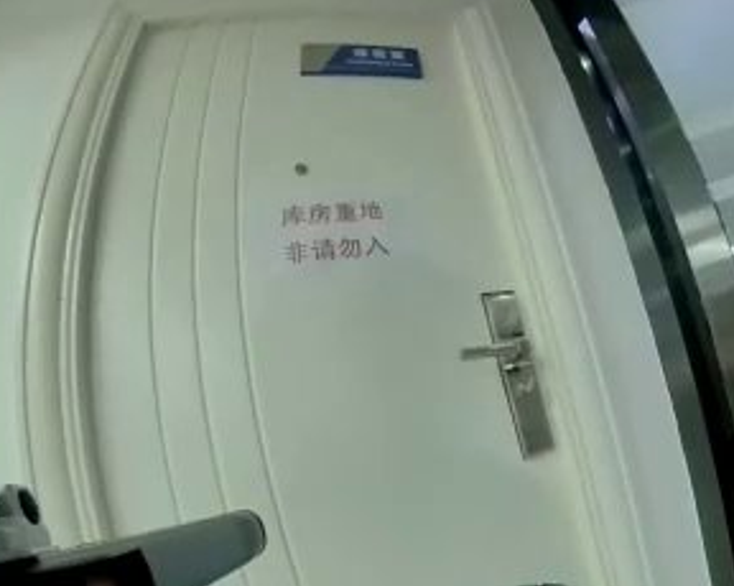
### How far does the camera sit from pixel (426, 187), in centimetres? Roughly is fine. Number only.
83

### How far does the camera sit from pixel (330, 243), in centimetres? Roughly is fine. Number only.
76

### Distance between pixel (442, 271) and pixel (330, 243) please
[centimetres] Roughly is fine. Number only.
21

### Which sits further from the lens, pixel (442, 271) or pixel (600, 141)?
pixel (600, 141)

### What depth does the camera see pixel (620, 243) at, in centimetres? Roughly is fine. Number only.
78

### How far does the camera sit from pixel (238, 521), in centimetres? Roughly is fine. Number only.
18

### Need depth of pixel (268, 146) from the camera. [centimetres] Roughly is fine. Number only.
84

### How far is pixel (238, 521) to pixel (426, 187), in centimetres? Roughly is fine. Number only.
75

